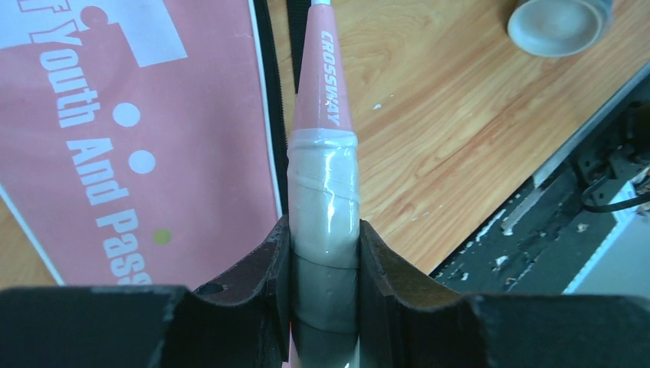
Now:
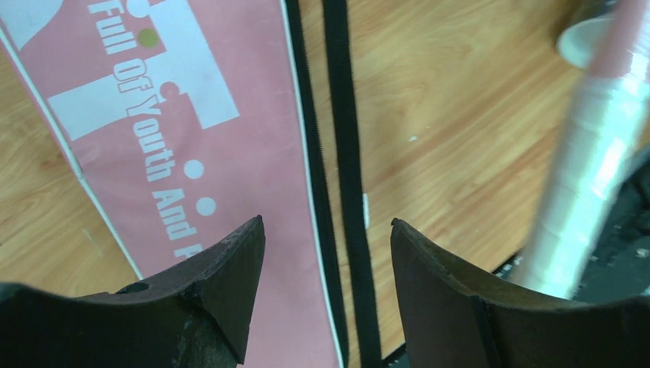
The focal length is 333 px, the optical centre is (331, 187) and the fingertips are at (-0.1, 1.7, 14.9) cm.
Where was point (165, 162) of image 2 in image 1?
[87, 105]
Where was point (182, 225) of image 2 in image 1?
[109, 186]
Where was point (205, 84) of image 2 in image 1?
[143, 15]
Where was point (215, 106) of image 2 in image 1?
[155, 42]
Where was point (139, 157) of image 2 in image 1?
[47, 97]
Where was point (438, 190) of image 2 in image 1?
[404, 162]
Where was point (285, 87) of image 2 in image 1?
[242, 29]
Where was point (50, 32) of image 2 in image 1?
out of view
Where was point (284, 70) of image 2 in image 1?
[241, 10]
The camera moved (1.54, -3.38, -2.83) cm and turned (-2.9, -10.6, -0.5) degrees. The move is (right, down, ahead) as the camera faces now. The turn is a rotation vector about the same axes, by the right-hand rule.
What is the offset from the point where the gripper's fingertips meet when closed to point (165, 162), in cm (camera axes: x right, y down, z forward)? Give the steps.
In image 1: (87, 105)
Lens distortion: small
With the camera's turn undone = (87, 105) rotated by (2.9, 10.6, 0.5) degrees = (170, 95)
Shift in y = 95 − 162 = -67 px
Pixels from centre = 95 − 187 = -92 px
Depth = (focal length × move down − pixels from centre × move ahead) / shift = (333 × (-3.38) − (-92) × (-2.83)) / (-67) = (-1125.54 − 260.36) / (-67) = -1385.9 / (-67) = 20.7 cm
Right of the camera = (x − centre x) × depth / focal length = (165 − 331) × 20.7 / 333 = -10.3 cm
Down from the camera = (y − centre y) × depth / focal length = (162 − 187) × 20.7 / 333 = -1.6 cm
From the fingertips = (right, down, depth) − fingertips = (-10.3, -1.6, 20.7) − (-0.1, 1.7, 14.9) = (-10.2, -3.3, 5.8) cm
Between the fingers? no
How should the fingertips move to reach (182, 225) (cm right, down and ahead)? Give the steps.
In image 1: (109, 186)
Lens distortion: small
With the camera's turn undone = (109, 186) rotated by (2.9, 10.6, 0.5) degrees = (189, 168)
Shift in y = 168 − 225 = -57 px
Pixels from centre = 168 − 187 = -19 px
Depth = (focal length × move down − pixels from centre × move ahead) / shift = (333 × (-3.38) − (-19) × (-2.83)) / (-57) = (-1125.54 − 53.77) / (-57) = -1179.31 / (-57) = 20.7 cm
Right of the camera = (x − centre x) × depth / focal length = (182 − 331) × 20.7 / 333 = -9.3 cm
Down from the camera = (y − centre y) × depth / focal length = (225 − 187) × 20.7 / 333 = 2.4 cm
From the fingertips = (right, down, depth) − fingertips = (-9.3, 2.4, 20.7) − (-0.1, 1.7, 14.9) = (-9.2, 0.7, 5.8) cm
Between the fingers? no
